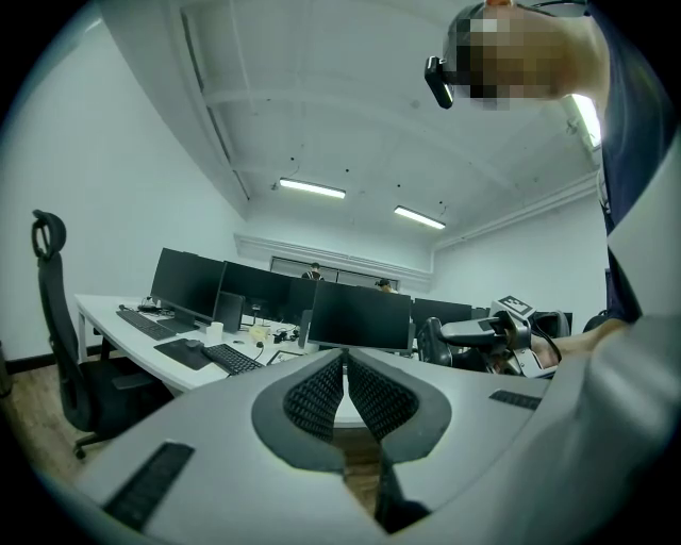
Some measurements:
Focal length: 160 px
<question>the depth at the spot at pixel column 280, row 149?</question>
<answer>2.44 m.</answer>
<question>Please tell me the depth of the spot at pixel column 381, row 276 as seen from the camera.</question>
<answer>4.26 m.</answer>
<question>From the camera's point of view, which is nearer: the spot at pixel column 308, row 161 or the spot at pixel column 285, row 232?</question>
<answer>The spot at pixel column 308, row 161.</answer>
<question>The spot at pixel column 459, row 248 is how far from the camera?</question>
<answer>3.43 m.</answer>
